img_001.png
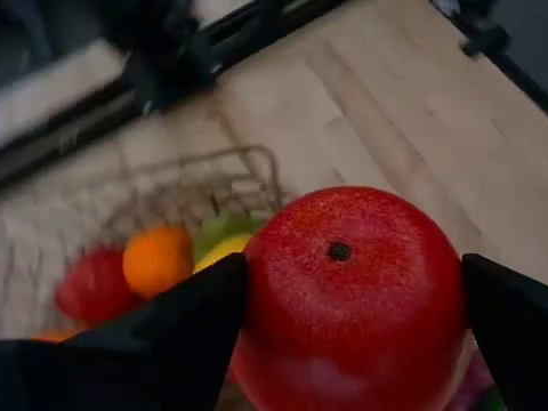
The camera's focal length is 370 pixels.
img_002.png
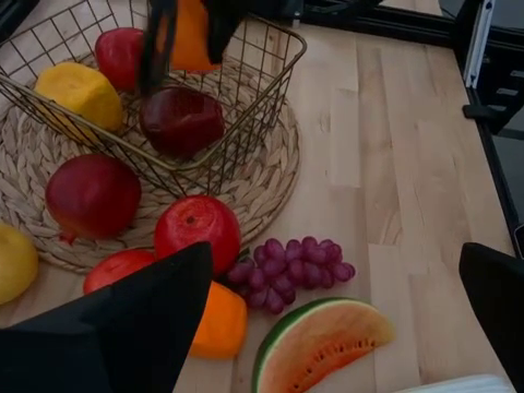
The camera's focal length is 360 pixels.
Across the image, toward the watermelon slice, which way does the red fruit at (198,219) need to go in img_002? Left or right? right
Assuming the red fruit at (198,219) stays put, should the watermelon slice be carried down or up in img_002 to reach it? up
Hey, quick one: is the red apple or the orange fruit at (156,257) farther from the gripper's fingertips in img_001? the orange fruit
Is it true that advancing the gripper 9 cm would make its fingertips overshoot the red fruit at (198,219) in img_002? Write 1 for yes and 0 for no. 0
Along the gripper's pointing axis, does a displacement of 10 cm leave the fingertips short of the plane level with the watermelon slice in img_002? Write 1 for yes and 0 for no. 1
